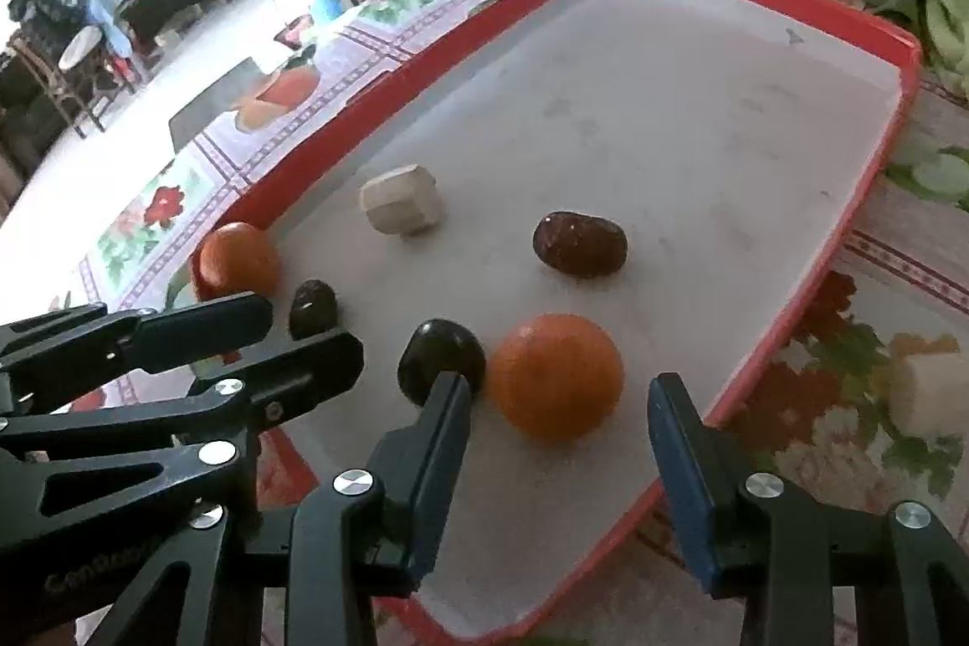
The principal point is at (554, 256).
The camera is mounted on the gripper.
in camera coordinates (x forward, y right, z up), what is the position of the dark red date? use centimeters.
(16.8, 0.9, 0.3)

